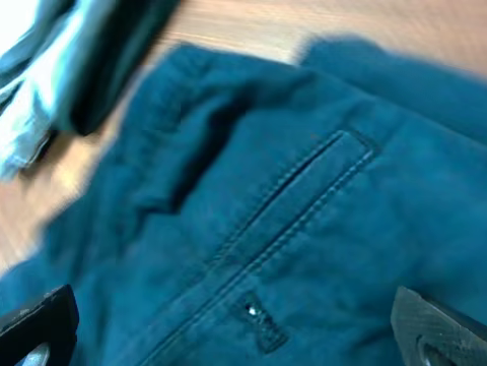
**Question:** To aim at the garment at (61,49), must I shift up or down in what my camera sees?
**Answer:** up

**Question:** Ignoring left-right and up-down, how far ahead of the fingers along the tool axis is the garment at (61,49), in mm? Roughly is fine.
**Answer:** 229

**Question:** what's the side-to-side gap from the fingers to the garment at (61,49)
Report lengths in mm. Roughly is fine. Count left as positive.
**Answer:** +157

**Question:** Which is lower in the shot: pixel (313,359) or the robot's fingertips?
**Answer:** pixel (313,359)

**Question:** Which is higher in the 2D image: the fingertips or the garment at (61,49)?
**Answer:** the garment at (61,49)

